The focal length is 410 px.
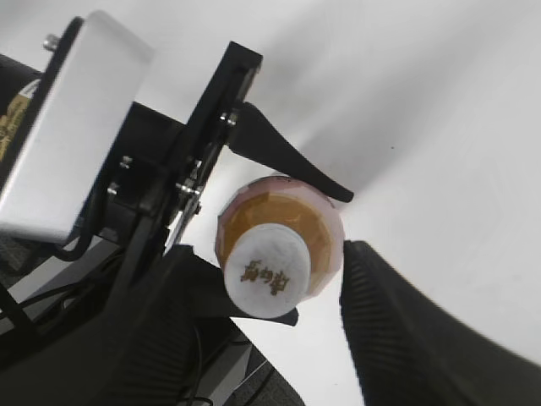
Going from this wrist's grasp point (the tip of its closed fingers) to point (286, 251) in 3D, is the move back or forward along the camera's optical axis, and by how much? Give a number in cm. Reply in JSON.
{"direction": "forward", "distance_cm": 2.0}

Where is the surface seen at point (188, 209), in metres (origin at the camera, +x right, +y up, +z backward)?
(-0.044, -0.011, -0.215)

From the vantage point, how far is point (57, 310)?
644mm

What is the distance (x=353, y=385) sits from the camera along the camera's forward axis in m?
0.369

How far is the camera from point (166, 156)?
0.605 feet

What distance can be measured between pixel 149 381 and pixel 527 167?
349 millimetres

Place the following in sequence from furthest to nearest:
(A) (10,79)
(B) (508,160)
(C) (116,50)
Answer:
(B) (508,160) → (A) (10,79) → (C) (116,50)

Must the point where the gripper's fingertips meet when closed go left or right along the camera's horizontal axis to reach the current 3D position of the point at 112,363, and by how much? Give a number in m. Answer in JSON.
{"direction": "left", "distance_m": 0.024}

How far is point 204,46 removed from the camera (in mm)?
366

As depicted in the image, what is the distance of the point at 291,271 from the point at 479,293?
10.82 inches

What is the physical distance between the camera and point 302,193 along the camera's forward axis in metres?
0.193

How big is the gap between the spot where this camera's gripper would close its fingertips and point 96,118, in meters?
0.069

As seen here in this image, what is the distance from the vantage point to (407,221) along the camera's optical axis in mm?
354

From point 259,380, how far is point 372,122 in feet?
3.013

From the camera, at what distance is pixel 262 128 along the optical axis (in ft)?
0.657

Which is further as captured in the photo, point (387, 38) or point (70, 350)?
point (387, 38)

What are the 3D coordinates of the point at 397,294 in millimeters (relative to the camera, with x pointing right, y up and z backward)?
(27, -23, -88)

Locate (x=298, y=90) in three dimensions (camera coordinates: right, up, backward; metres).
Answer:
(0.023, 0.083, -0.359)

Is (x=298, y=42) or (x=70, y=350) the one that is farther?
(x=298, y=42)

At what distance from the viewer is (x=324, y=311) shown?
36.8 cm

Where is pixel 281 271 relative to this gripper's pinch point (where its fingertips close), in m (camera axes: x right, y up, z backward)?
(0.004, -0.003, -0.020)

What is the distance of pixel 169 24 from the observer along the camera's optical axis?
14.50 inches

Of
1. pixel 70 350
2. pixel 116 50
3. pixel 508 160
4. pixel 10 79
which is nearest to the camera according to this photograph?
pixel 70 350

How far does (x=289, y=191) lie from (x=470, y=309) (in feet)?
0.813

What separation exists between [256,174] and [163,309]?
0.276m

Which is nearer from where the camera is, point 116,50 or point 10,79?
point 116,50

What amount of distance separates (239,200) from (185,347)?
0.089 metres
